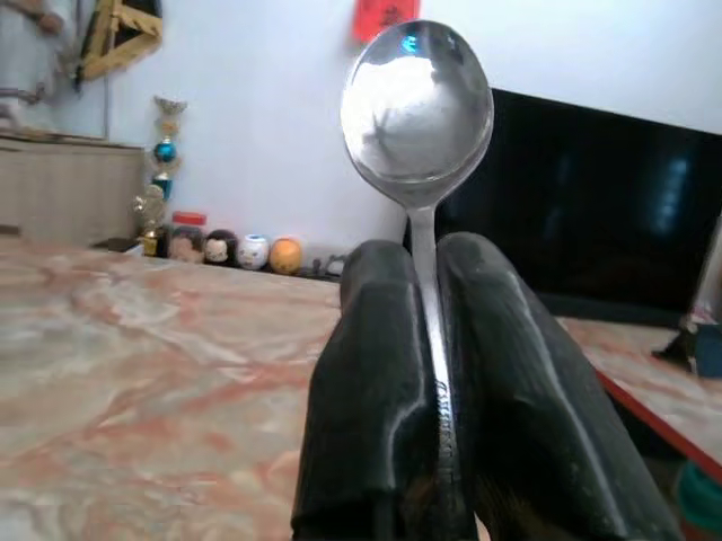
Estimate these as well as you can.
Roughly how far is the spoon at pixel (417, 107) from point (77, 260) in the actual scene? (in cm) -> ~85 cm
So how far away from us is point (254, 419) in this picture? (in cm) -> ~39 cm
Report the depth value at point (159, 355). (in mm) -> ~481 mm
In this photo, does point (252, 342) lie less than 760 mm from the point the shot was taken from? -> yes
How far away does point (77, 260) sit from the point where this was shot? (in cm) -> ~80 cm
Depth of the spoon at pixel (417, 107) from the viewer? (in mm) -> ~117 mm
